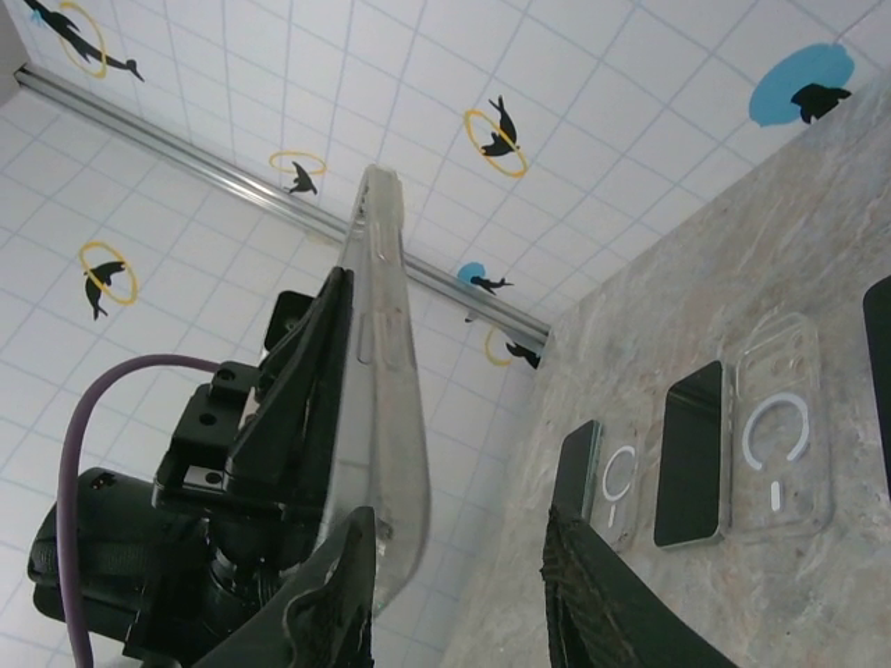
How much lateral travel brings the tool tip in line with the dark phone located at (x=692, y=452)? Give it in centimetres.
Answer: 18 centimetres to the right
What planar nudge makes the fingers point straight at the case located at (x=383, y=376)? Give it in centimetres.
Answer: 2 centimetres to the left, 1 centimetre up
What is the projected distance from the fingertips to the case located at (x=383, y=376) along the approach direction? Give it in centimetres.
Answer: 4 centimetres
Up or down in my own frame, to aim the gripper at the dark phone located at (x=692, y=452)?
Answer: down
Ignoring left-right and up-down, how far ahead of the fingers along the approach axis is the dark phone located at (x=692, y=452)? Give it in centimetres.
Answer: 27 centimetres
